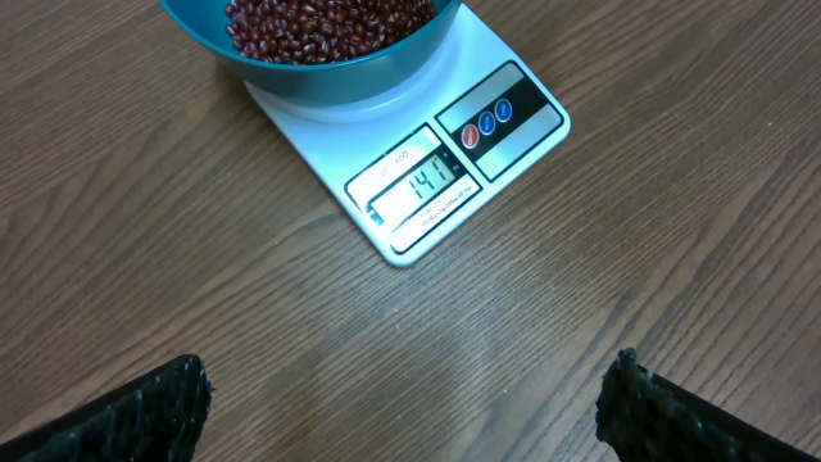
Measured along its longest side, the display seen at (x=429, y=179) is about 2 inches.
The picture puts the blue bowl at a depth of 8 inches.
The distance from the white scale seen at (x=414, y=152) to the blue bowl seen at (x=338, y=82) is 3 inches.
